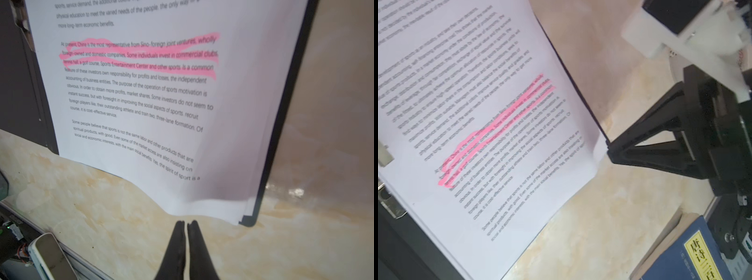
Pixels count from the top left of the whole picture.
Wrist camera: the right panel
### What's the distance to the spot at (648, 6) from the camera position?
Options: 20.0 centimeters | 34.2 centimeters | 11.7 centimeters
20.0 centimeters

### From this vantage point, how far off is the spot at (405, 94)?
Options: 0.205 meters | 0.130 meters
0.205 meters

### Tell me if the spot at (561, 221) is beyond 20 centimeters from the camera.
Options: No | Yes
Yes

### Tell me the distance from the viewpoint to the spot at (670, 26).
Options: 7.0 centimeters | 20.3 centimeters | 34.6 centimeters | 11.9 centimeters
20.3 centimeters

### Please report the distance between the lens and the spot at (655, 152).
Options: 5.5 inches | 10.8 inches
10.8 inches

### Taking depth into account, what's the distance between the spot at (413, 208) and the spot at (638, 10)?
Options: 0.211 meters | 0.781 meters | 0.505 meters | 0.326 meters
0.211 meters

